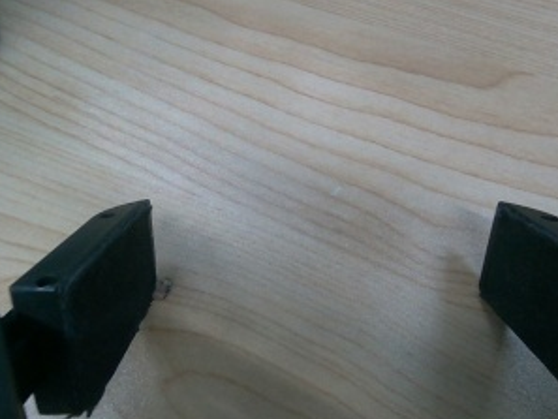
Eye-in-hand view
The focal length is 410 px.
(1) Point 487,27 — depth?
Solution: ~14.3 cm
(2) Need to know the nearer one: point 262,158 or point 299,19.
Solution: Point 262,158
(3) Measure point 262,158 to point 487,27, straight line.
Solution: ~9.6 cm
